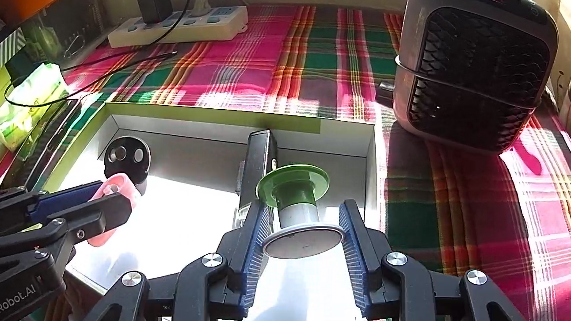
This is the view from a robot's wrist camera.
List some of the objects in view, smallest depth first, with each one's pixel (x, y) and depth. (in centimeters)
black round object: [130, 156]; 18.5 cm
white power strip: [222, 23]; 33.4 cm

